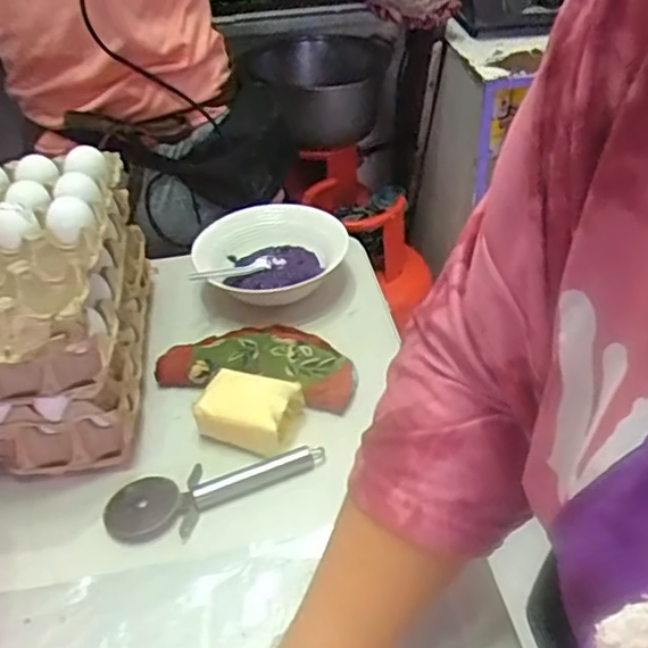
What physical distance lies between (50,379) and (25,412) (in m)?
0.040

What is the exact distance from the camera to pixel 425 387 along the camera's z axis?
36.3 cm

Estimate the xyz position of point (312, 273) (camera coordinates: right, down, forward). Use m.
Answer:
(-0.014, -0.059, 0.776)

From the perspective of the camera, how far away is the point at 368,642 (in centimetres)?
35.4

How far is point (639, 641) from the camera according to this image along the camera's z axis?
15.5cm

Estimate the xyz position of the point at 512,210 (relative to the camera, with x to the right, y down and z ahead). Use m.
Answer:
(0.080, -0.048, 0.283)

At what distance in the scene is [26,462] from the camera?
56.8 cm

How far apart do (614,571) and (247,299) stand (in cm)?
53.6

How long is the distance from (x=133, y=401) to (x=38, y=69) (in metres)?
0.502

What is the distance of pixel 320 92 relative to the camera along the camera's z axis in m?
1.340

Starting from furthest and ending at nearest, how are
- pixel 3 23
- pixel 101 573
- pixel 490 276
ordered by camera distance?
1. pixel 3 23
2. pixel 101 573
3. pixel 490 276

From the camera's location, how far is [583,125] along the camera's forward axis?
226mm

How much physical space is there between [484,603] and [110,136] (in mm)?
732

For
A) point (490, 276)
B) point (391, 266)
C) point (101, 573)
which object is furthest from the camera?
point (391, 266)

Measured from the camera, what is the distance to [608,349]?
0.243 m

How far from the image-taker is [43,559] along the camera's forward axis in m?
0.525

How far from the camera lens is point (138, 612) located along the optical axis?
486mm

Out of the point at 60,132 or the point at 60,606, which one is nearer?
the point at 60,606

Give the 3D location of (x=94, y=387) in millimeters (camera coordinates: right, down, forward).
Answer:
(-181, 50, 528)

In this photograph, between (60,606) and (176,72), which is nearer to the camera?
(60,606)

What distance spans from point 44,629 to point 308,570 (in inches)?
7.64

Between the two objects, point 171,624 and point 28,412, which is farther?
point 28,412

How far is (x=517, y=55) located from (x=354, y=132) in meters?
0.403
